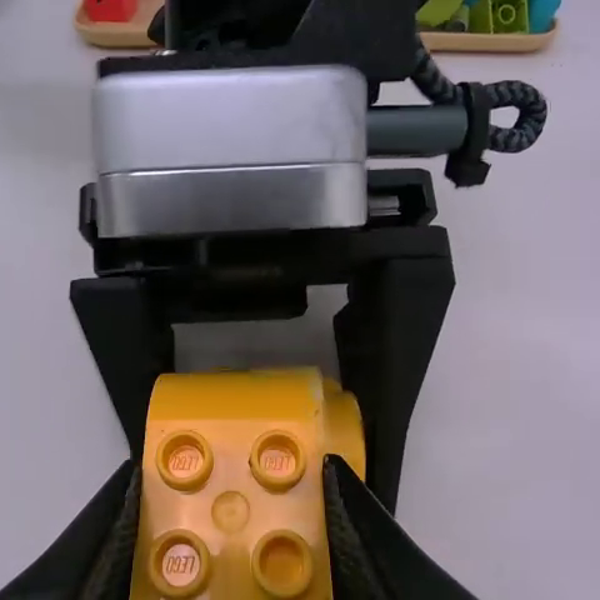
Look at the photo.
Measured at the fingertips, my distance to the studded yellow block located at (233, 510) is 0.9 cm.
